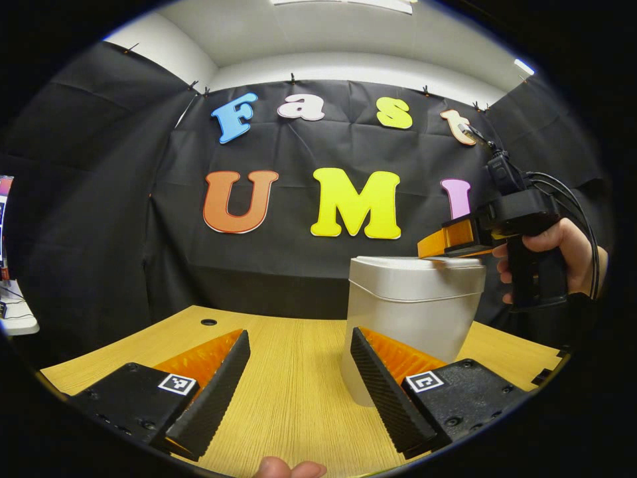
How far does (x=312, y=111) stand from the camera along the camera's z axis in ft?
2.670

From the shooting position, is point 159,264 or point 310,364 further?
point 159,264

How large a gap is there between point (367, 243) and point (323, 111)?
69.7 cm

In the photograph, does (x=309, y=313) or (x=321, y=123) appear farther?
(x=321, y=123)

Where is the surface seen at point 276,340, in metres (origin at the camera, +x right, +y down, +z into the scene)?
(-0.109, 0.309, 0.503)

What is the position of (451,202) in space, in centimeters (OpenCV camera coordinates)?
(55.6, -17.2, 74.8)

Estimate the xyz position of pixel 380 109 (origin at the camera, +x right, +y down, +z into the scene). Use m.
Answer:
(0.313, -0.709, 0.820)

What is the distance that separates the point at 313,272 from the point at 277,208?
0.960 ft

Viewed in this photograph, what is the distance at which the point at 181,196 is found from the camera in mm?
702

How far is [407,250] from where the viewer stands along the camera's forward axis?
766 millimetres

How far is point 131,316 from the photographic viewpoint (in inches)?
21.07

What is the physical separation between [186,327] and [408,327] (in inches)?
22.19

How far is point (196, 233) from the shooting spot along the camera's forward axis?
71.4 cm

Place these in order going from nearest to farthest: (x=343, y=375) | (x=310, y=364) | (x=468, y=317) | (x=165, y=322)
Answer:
(x=468, y=317) → (x=343, y=375) → (x=310, y=364) → (x=165, y=322)

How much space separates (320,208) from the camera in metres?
0.760

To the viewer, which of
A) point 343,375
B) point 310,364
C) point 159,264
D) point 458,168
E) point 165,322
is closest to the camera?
point 343,375

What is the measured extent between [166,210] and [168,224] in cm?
7.0

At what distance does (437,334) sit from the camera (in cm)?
23.6

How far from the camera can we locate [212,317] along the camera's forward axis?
577 millimetres

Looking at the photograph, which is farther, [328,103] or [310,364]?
[328,103]

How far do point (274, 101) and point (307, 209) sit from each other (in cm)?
66.3

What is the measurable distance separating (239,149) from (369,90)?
0.756 m

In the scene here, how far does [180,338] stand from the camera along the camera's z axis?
1.313 feet
